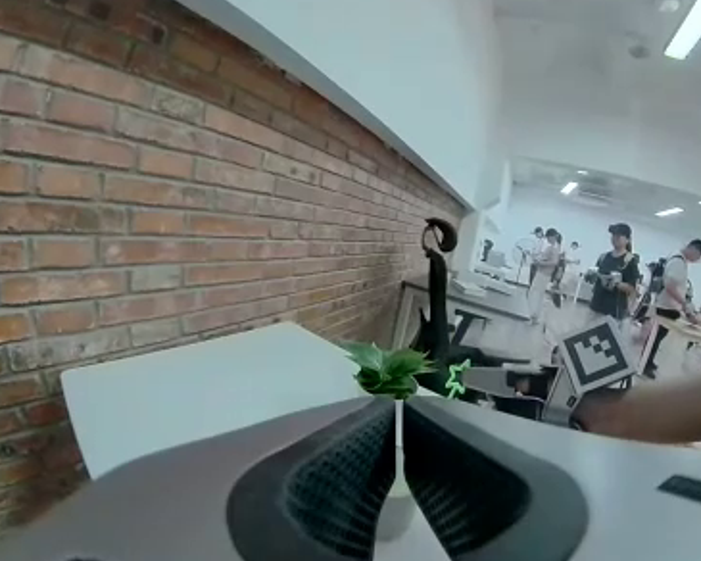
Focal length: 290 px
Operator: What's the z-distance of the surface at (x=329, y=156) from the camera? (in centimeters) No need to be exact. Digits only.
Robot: 93
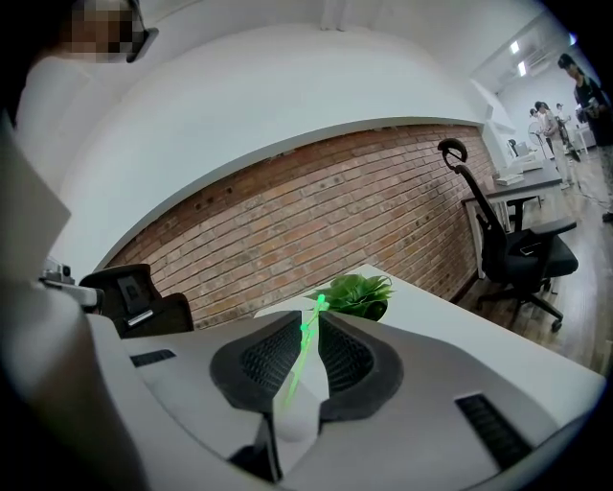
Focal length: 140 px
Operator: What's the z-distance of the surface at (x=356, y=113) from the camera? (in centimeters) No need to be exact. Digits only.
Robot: 60
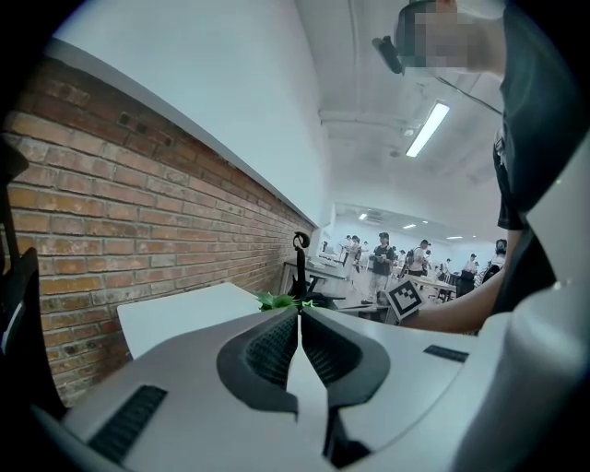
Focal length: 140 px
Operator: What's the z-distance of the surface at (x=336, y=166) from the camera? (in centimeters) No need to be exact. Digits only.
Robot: 311
